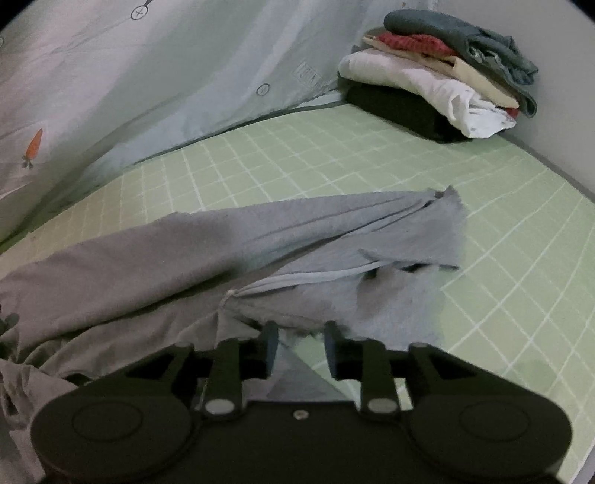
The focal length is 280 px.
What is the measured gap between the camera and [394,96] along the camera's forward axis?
413 millimetres

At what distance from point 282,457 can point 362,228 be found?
0.705ft

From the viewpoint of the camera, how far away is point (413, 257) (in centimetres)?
19.7

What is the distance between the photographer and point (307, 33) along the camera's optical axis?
36.9 centimetres

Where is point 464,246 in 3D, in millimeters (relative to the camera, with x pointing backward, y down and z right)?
(-233, -12, 153)

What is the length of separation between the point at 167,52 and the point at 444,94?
404 mm

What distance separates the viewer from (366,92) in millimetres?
471

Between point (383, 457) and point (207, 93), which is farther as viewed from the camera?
point (207, 93)

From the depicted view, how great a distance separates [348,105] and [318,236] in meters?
0.407

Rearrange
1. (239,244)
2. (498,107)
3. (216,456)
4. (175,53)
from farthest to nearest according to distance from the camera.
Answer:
(498,107) → (175,53) → (239,244) → (216,456)

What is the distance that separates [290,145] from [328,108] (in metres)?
0.186

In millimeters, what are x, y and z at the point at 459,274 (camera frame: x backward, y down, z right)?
(-214, 14, 134)

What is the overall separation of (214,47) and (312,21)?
0.180m

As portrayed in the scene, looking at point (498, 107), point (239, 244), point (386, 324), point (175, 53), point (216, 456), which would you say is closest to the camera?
point (216, 456)

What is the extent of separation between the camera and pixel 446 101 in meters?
0.305

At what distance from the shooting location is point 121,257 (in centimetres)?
24.6

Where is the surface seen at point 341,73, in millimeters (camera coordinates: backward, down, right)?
(-478, -384, 78)

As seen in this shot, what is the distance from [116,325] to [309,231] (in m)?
0.192

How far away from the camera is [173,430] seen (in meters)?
0.044

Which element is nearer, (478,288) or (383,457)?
(383,457)

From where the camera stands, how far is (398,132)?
0.407m

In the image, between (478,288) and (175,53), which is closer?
(478,288)

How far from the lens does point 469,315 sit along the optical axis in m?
0.187
